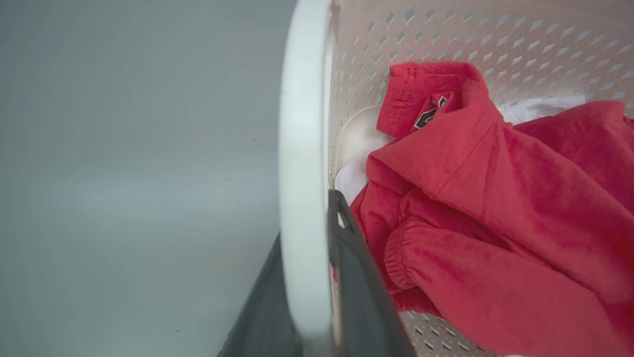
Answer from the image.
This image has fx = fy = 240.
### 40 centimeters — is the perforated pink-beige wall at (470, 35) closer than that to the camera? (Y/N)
Y

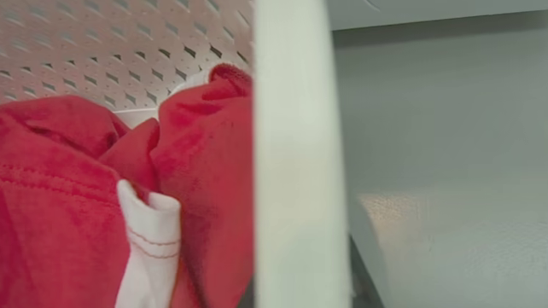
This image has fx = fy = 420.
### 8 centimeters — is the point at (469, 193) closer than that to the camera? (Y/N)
N

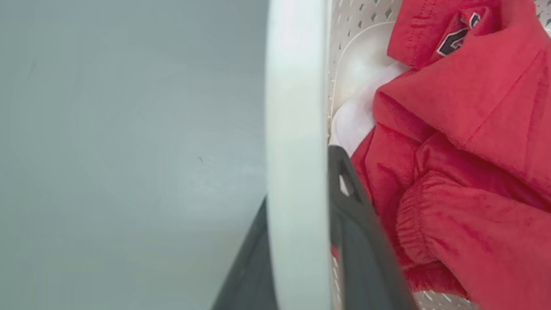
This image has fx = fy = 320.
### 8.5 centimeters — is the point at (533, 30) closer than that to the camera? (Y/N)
N

